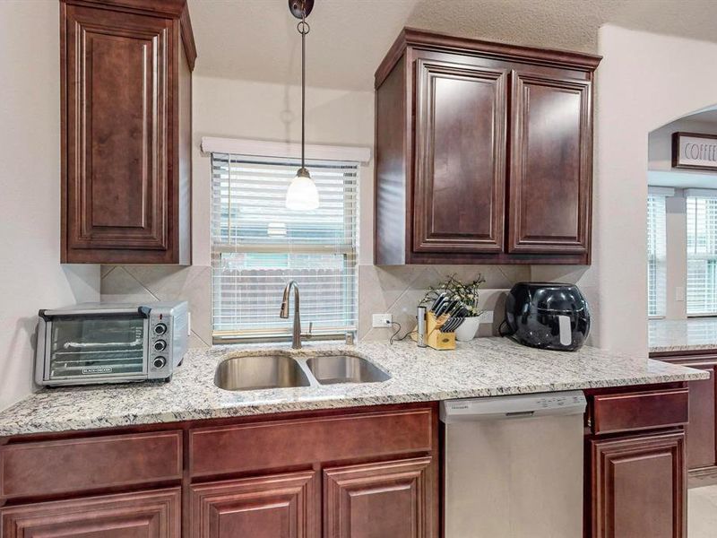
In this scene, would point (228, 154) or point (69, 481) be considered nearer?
point (69, 481)

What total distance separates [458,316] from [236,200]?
53.4 inches

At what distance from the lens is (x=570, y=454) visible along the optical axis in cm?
148

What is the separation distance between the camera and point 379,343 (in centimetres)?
217

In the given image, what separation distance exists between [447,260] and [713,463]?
247cm

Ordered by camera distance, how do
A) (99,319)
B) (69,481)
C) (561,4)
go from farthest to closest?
(561,4) > (99,319) > (69,481)

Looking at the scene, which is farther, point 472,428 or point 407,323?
point 407,323

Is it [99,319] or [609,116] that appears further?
[609,116]

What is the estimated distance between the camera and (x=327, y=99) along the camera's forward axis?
2.16 metres

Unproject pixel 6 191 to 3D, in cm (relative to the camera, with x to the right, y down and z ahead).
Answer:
(-109, -24, 118)

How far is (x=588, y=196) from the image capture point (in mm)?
1965

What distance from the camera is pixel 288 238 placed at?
7.09 ft

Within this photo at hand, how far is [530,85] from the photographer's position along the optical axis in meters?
1.89

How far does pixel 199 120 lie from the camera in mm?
2013

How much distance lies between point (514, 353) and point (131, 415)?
66.2 inches

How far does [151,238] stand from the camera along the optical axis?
1.53 m

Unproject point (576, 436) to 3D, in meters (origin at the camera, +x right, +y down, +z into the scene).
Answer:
(0.87, 0.66, 1.49)

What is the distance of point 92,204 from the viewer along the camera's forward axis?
58.3 inches

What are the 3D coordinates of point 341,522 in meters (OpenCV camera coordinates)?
(-0.06, 0.88, 1.32)

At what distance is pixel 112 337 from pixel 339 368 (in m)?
1.06

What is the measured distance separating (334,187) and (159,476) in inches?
63.2

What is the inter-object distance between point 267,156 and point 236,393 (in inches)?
51.4

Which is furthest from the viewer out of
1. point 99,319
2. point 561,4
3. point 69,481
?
point 561,4
